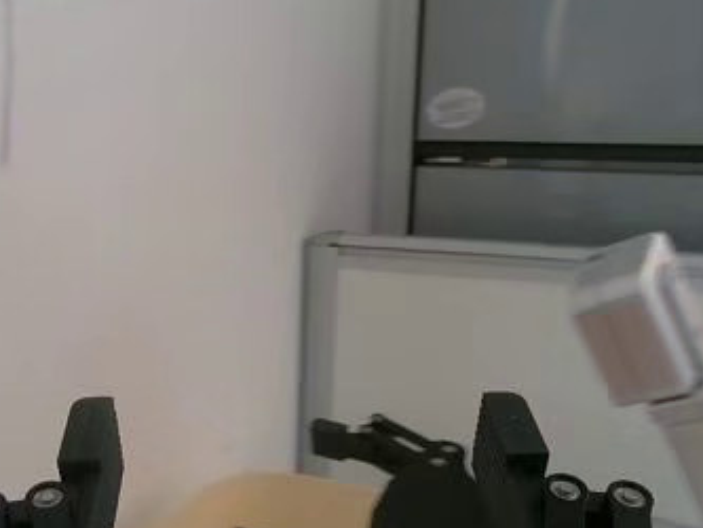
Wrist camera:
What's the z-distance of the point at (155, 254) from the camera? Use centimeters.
57.6 cm
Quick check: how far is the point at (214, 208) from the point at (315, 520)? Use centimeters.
25.4 cm
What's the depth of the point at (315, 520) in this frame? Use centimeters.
62.6 cm
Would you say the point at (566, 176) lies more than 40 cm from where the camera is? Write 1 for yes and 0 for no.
1
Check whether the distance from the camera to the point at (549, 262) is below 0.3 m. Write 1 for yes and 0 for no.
0
